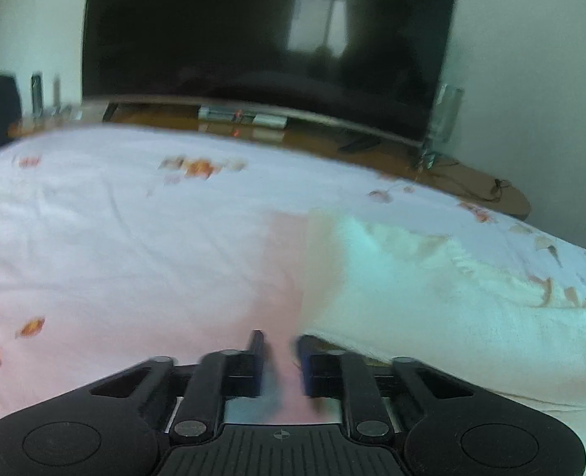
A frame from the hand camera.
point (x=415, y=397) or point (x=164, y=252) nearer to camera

Point (x=415, y=397)

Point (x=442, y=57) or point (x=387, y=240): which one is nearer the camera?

Point (x=387, y=240)

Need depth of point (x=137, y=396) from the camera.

6.4 centimeters

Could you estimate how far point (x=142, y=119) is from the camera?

87.5 centimeters

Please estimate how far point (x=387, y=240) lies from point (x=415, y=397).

20.8 centimeters

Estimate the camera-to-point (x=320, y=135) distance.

86.8 centimeters

